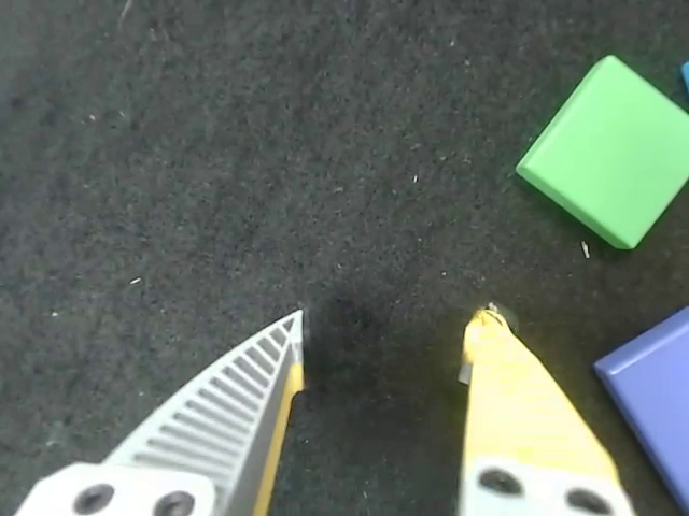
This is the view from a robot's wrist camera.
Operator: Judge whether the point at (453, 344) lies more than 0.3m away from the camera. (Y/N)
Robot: N
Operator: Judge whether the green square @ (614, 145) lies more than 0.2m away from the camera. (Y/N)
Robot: N
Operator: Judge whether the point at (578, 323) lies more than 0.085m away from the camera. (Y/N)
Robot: Y
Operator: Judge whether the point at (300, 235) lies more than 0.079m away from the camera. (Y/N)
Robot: Y
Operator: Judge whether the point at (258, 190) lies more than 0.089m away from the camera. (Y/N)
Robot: Y
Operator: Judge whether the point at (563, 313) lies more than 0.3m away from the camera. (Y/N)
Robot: N
